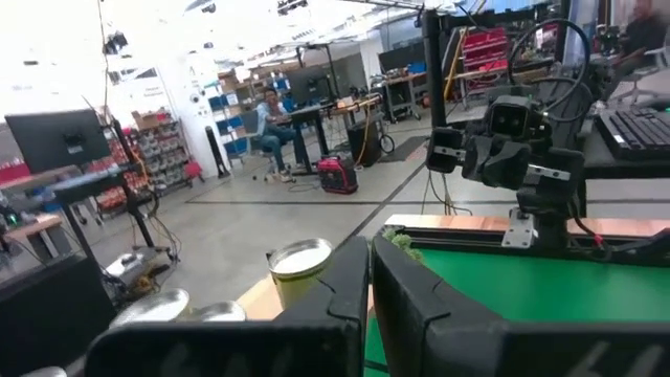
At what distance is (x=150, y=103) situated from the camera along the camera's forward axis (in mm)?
5709

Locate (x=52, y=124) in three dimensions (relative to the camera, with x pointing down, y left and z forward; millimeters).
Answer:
(-543, 2283, 2684)

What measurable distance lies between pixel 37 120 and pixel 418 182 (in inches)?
142.75

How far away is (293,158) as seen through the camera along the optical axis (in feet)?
19.90

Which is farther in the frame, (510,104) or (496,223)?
(496,223)

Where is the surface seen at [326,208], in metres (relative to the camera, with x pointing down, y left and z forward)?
(0.199, 0.140, 3.974)

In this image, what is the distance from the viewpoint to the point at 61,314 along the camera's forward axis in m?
2.10

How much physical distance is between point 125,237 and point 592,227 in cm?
451.6

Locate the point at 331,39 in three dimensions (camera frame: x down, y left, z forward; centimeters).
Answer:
(-281.2, 12.4, 623.1)

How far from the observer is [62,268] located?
2159mm

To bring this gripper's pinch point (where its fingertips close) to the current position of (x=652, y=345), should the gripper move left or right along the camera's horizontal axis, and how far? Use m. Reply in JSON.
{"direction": "right", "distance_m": 0.023}

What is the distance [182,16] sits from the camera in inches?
227.76

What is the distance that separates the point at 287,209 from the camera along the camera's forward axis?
425.6cm

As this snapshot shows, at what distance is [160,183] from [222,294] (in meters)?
3.80

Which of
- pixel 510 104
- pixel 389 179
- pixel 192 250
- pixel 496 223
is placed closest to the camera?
pixel 510 104

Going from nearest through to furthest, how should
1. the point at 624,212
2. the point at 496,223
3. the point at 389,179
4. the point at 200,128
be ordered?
the point at 496,223 → the point at 624,212 → the point at 389,179 → the point at 200,128

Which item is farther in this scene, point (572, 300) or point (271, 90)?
point (271, 90)

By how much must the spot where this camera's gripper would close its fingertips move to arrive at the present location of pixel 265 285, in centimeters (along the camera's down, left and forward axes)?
(12.2, 12.0, 40.1)

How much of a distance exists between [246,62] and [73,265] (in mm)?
5014

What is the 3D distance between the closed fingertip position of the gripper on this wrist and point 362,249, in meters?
0.02

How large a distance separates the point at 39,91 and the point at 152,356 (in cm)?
620.3

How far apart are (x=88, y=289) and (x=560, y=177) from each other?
2.77 meters

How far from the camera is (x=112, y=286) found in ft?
9.83

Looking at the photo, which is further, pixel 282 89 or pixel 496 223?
pixel 282 89

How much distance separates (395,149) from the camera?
5.68 m

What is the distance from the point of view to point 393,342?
0.08 metres

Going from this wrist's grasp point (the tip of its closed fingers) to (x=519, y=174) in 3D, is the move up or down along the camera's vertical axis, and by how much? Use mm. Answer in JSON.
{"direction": "up", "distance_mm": 41}
